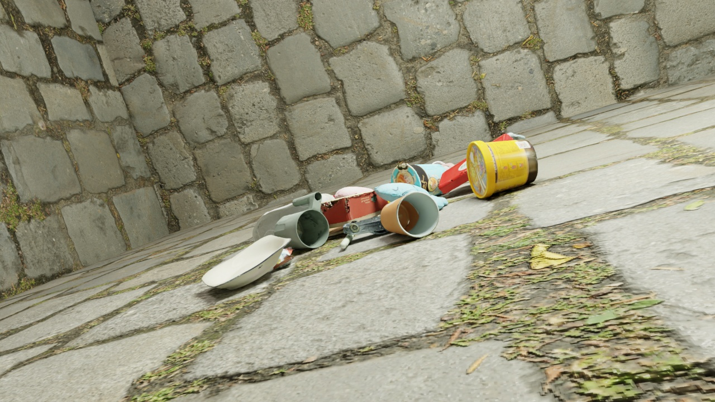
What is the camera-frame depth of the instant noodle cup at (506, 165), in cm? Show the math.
Opposite edges: (467, 169), (538, 169)
Real span across the view ~ 14.7 cm
Span in pixels = 538 - 467 = 71 px
Focal length ~ 510 px
Depth = focal length * real span / span in pixels = 510 * 14.7 / 71 = 105.6 cm
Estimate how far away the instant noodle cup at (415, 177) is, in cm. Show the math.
Opposite edges: (392, 172), (440, 179)
Real span across the view ~ 12.2 cm
Span in pixels = sqrt((440 - 392)**2 + (179 - 172)**2) = 49 px
Depth = focal length * real span / span in pixels = 510 * 12.2 / 49 = 127.0 cm
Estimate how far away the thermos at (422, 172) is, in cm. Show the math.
Opposite edges: (394, 168), (454, 165)
Real span across the view ~ 16.4 cm
Span in pixels = sqrt((454 - 394)**2 + (168 - 165)**2) = 60 px
Depth = focal length * real span / span in pixels = 510 * 16.4 / 60 = 139.4 cm
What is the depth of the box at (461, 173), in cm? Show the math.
Opposite edges: (438, 188), (521, 135)
Real span across the view ~ 23.5 cm
Span in pixels = sqrt((521 - 438)**2 + (188 - 135)**2) = 98 px
Depth = focal length * real span / span in pixels = 510 * 23.5 / 98 = 122.3 cm
